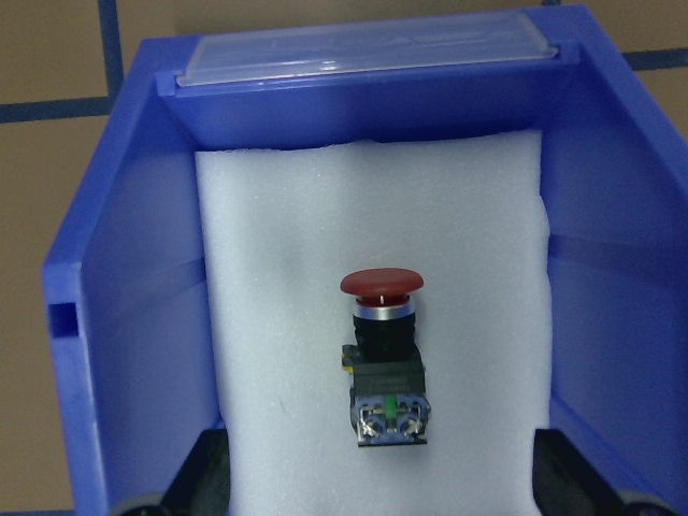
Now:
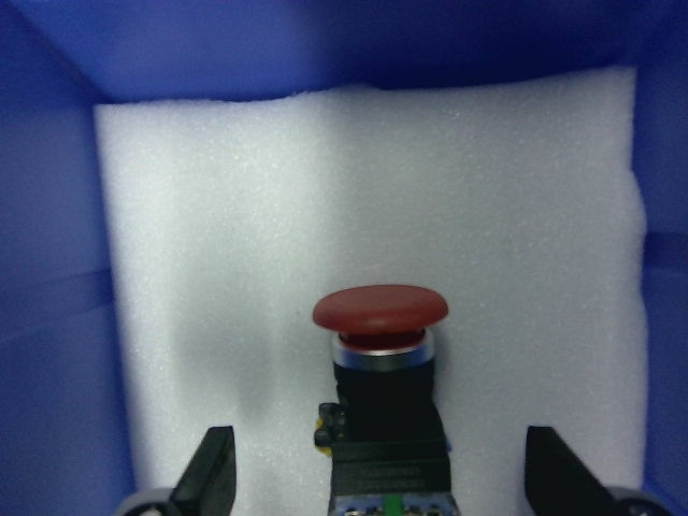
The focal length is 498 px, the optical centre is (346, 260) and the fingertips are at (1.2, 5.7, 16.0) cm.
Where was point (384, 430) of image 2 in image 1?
[385, 356]
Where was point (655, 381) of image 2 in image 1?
[556, 329]
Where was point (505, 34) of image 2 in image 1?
[458, 112]
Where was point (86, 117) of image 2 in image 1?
[190, 160]
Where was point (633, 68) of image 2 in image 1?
[540, 131]
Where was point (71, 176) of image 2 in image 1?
[181, 198]
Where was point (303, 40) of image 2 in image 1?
[332, 112]
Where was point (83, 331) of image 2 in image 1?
[188, 300]
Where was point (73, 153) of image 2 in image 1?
[183, 182]
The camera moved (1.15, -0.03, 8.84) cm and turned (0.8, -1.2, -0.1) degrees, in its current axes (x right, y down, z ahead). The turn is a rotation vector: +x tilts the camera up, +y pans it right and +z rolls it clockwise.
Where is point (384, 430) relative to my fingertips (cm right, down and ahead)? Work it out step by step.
Match in image 1: (385, 356)
Lens distortion: small
Without the rotation = (385, 356) rotated by (-0.8, 1.2, 0.1) degrees = (395, 363)
Parallax in y = 363 − 430 = -67 px
Pixels from centre = 363 − 260 = 103 px
Depth = (focal length × move down − pixels from centre × move ahead) / parallax = (498 × (-0.03) − 103 × 8.84) / (-67) = (-14.94 − 910.52) / (-67) = -925.46 / (-67) = 13.8 cm
Right of the camera = (x − centre x) × depth / focal length = (384 − 346) × 13.8 / 498 = 1.1 cm
Down from the camera = (y − centre y) × depth / focal length = (430 − 260) × 13.8 / 498 = 4.7 cm
Offset = (right, down, depth) − fingertips = (1.1, 4.7, 13.8) − (1.2, 5.7, 16.0) = (-0.1, -1.0, -2.2) cm
Between the fingers? maybe
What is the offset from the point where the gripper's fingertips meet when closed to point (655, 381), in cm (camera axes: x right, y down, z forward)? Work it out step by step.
Match in image 1: (556, 329)
Lens distortion: small
Without the rotation = (556, 329) rotated by (-0.8, 1.2, 0.1) degrees = (569, 337)
Parallax in x = 569 − 655 = -86 px
Pixels from centre = 569 − 346 = 223 px
Depth = (focal length × move right − pixels from centre × move ahead) / parallax = (498 × 1.15 − 223 × 8.84) / (-86) = (572.7 − 1971.32) / (-86) = -1398.62 / (-86) = 16.3 cm
Right of the camera = (x − centre x) × depth / focal length = (655 − 346) × 16.3 / 498 = 10.1 cm
Down from the camera = (y − centre y) × depth / focal length = (381 − 260) × 16.3 / 498 = 4.0 cm
Offset = (right, down, depth) − fingertips = (10.1, 4.0, 16.3) − (1.2, 5.7, 16.0) = (8.9, -1.7, 0.3) cm
Between the fingers? no
